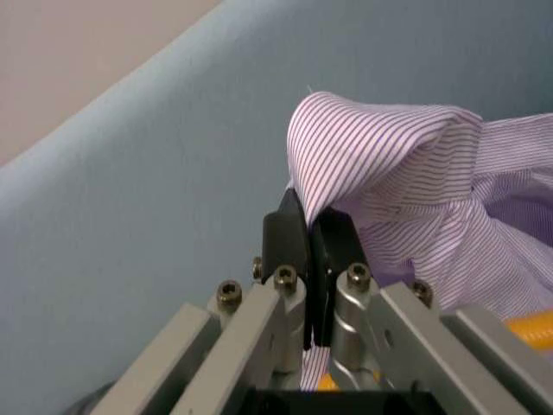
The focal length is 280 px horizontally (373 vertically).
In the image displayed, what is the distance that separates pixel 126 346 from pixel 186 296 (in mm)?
162

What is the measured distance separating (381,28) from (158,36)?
34.7 cm

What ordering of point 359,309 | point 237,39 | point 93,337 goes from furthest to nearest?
point 93,337 > point 237,39 > point 359,309

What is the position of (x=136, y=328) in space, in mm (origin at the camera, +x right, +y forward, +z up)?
(-279, 563, -180)

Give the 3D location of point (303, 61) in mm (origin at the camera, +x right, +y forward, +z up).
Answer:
(44, 415, 164)

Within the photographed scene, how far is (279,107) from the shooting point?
43.7 cm

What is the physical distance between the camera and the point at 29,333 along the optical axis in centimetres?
51.5

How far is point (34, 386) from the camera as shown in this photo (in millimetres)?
575

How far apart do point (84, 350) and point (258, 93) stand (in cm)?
51.9

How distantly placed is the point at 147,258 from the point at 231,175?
0.195 meters

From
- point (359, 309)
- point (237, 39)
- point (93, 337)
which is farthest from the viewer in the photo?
point (93, 337)

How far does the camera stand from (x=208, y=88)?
1.359 feet

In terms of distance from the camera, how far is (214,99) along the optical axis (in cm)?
42.1

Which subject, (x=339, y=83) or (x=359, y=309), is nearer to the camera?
(x=359, y=309)

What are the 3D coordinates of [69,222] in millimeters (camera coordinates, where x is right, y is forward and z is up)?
(-331, 447, -16)

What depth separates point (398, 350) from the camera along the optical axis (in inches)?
3.02

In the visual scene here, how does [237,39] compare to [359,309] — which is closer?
[359,309]

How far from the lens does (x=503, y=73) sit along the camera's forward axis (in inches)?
18.02

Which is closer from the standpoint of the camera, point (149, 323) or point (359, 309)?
point (359, 309)

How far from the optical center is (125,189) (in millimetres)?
449

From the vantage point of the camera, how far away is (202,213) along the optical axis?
490 millimetres

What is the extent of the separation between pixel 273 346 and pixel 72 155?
0.462m

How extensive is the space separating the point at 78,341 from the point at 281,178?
1.543ft
